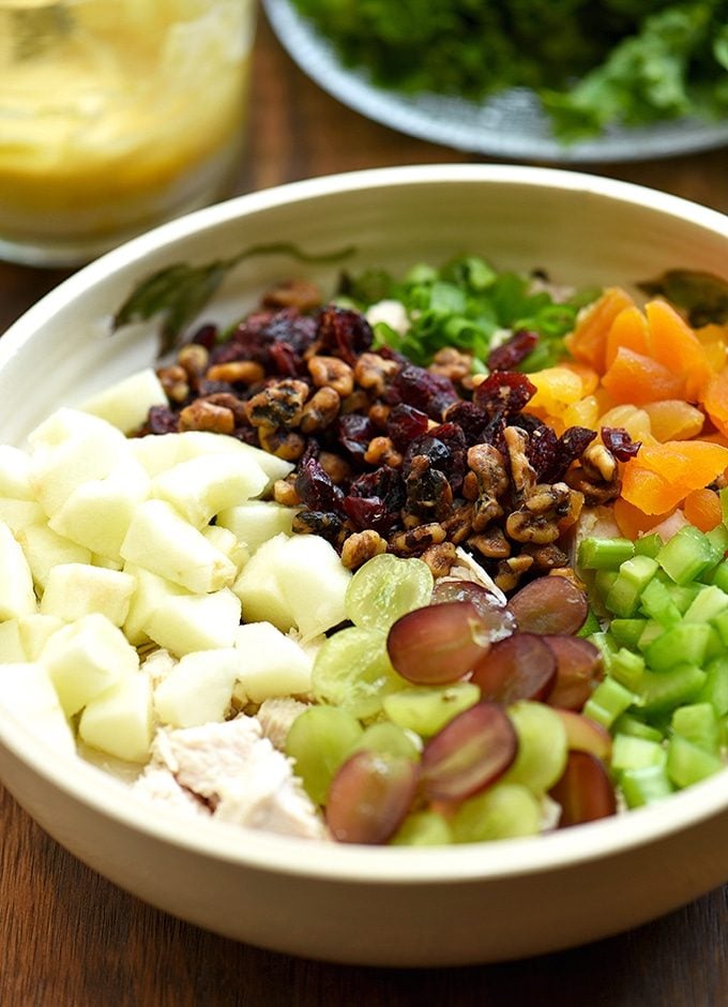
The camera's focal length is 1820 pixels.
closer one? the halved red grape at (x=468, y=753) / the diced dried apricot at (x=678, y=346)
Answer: The halved red grape
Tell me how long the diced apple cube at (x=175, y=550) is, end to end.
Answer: 0.024 meters
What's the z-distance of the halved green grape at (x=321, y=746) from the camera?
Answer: 0.339 meters
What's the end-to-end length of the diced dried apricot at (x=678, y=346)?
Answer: 0.022 meters
